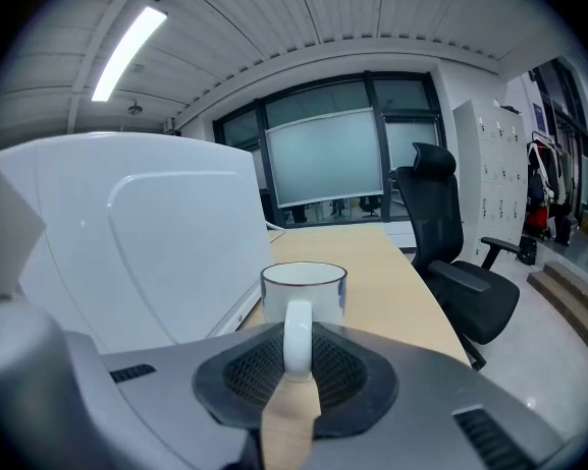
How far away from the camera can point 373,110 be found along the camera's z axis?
1.753 meters

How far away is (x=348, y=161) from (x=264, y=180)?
53.99 inches

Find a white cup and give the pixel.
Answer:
[303, 285]

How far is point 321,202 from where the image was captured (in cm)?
243.1

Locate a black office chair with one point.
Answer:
(456,253)

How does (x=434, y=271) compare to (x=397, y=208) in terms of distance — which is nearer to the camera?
(x=434, y=271)

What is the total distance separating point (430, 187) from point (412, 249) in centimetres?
149.0

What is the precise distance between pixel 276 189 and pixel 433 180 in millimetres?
2225

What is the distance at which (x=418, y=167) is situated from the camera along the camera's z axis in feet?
2.002

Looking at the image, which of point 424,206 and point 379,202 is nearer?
point 424,206

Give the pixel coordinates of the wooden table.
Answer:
[384, 275]

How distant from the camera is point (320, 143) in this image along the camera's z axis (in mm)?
2149

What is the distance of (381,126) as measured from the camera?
1.777 meters

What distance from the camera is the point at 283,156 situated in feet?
7.750

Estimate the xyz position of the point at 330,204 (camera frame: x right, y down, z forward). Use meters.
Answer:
(0.577, -0.480, 2.400)

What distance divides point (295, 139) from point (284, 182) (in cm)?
69.6

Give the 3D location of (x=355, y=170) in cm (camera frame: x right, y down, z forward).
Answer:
(89.4, -96.9, 212.3)

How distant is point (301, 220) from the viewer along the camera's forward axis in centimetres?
263.6

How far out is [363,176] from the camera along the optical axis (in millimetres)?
2115

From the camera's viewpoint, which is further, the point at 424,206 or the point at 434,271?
the point at 424,206

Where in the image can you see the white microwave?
(130, 243)
